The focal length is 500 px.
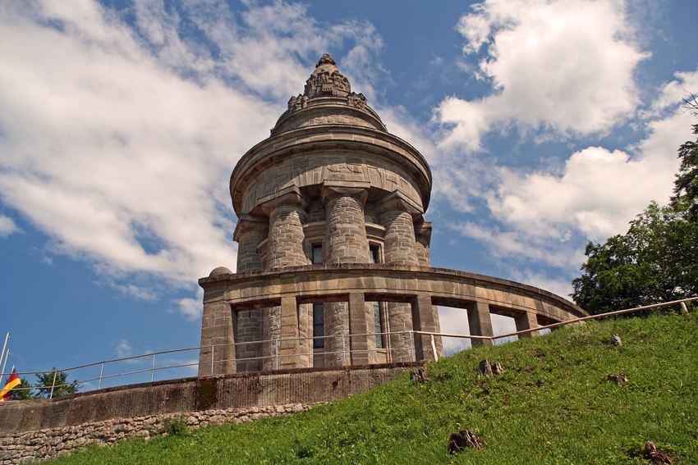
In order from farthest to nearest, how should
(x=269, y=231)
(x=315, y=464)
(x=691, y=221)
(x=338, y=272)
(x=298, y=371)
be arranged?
(x=691, y=221), (x=269, y=231), (x=338, y=272), (x=298, y=371), (x=315, y=464)

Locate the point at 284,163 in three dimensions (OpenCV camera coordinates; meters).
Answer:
(-2.70, -2.89, 21.00)

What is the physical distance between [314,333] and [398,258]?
14.1 feet

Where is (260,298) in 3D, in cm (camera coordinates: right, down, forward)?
(-243, 181, 1384)

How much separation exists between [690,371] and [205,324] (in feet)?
36.2

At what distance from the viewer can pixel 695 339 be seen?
10.0 meters

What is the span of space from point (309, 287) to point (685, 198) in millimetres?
21242

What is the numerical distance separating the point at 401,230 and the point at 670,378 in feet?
41.2

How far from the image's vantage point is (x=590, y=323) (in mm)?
12430

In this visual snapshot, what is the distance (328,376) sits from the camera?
11445mm

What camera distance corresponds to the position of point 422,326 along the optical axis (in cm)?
1344

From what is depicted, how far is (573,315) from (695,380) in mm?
10043

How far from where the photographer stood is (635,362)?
9273 millimetres

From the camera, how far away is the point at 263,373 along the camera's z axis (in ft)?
37.9

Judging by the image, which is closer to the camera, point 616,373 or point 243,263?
point 616,373

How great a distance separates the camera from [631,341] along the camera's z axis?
10461 millimetres

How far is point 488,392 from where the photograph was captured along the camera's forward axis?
30.1 feet

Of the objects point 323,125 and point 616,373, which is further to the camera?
point 323,125

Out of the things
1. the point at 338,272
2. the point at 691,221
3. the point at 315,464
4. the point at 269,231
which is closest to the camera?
the point at 315,464

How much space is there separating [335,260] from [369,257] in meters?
2.31

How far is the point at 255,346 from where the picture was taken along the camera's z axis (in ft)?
59.1

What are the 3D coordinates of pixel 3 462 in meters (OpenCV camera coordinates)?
(-8.30, 5.52, 12.05)

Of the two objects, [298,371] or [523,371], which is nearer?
[523,371]
